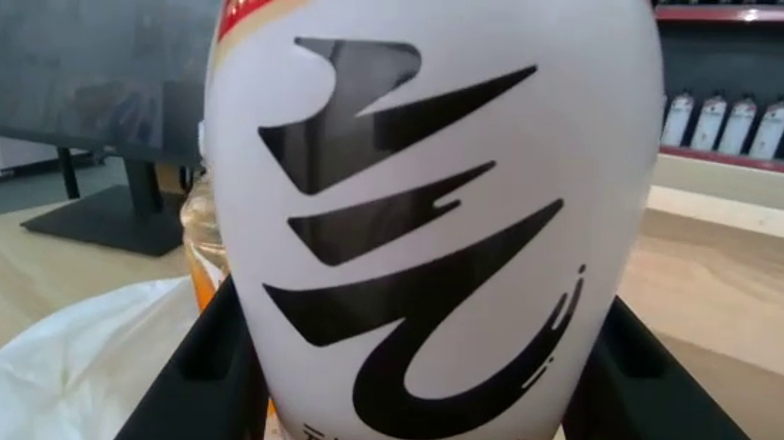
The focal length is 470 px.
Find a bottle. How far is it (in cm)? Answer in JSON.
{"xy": [433, 172], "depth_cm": 5.5}
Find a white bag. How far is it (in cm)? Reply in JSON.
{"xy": [70, 376], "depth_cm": 30.5}
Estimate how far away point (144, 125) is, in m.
0.581
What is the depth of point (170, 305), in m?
0.348
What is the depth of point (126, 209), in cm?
67.9
